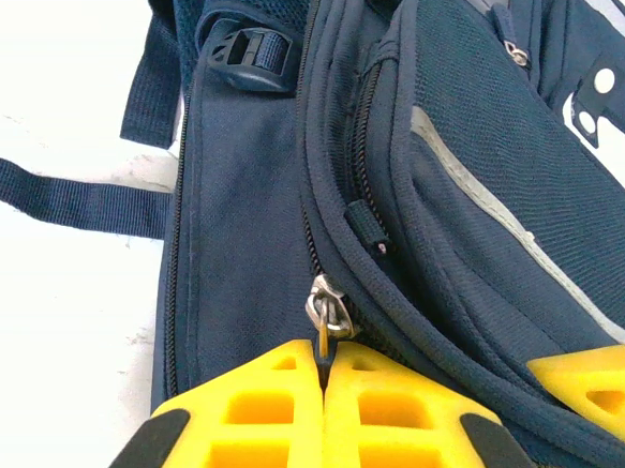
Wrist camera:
Looking at this photo, is pixel column 45, row 62 farther from the camera than pixel column 403, row 81? Answer yes or no. -> yes
What's the depth of pixel column 6, row 401 in this frame? Answer in a sentence. -> It's about 17.8 centimetres away.
How far is pixel column 45, row 62 located from pixel column 127, row 315? Tell me briefly. -> Estimated: 13.5 centimetres.
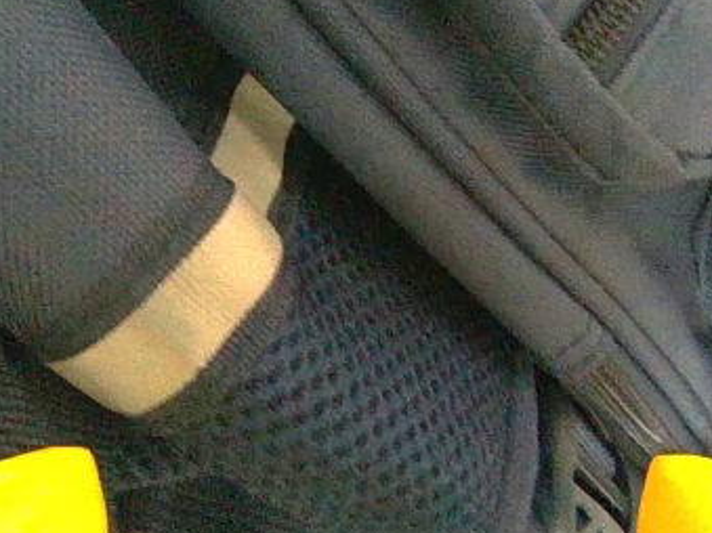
Looking at this photo, is pixel column 377, row 443 farther from the camera than pixel column 559, row 492? Answer yes or no. -> no
What's the depth of pixel column 221, row 376 in this frame? Answer in a sentence. -> It's about 9.9 centimetres away.
How far is pixel column 13, row 374 located from pixel column 129, row 133? Tell me briefly. -> Estimated: 3.6 centimetres.
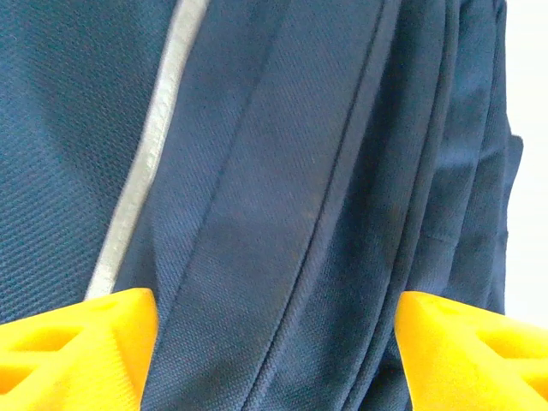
Looking at this photo, is pixel column 499, row 396 farther from the camera than pixel column 181, row 325? Answer yes or no. -> no
What's the depth of pixel column 239, row 282 in this frame? Answer in a sentence. -> It's about 9.8 centimetres away.
How far is pixel column 416, row 369 located from pixel column 212, row 246? Tell me briefly. -> Estimated: 6.3 centimetres.
